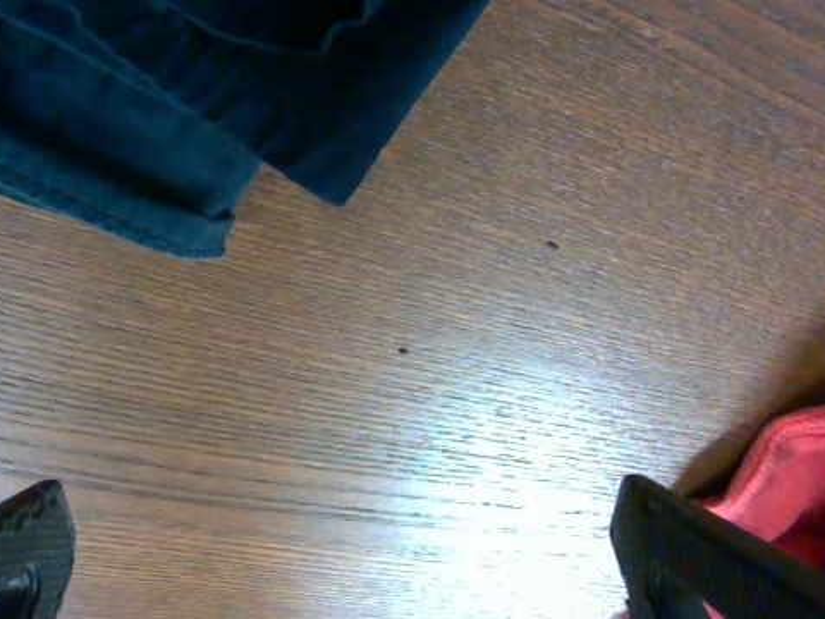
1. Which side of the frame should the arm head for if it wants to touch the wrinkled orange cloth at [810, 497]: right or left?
right
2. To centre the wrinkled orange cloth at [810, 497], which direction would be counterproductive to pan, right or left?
left
